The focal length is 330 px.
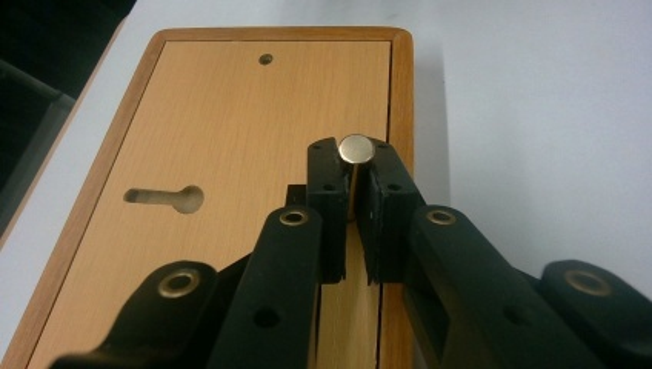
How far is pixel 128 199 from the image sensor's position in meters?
0.12

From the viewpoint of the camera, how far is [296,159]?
11.6 cm

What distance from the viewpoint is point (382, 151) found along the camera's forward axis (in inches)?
3.85

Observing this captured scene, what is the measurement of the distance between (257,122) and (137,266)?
0.208 ft

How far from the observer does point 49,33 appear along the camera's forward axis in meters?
0.98

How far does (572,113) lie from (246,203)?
117 millimetres

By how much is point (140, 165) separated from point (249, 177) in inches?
1.66

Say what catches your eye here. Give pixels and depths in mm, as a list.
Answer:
- thin metal pin [357,149]: 93 mm

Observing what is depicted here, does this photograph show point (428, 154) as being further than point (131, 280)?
Yes

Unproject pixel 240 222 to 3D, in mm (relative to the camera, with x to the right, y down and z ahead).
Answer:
(-28, 12, 108)

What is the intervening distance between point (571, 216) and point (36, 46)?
1.35 metres

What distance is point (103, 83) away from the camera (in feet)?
1.30

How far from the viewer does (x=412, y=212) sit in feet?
0.26

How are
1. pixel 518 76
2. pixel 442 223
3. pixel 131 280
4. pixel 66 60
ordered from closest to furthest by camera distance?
pixel 442 223
pixel 131 280
pixel 518 76
pixel 66 60

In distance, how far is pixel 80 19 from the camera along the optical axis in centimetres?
99.6

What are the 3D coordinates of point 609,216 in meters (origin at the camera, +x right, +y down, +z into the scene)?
(0.084, 0.009, 0.098)

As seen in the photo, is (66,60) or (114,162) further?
(66,60)

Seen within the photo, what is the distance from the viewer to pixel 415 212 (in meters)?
0.07
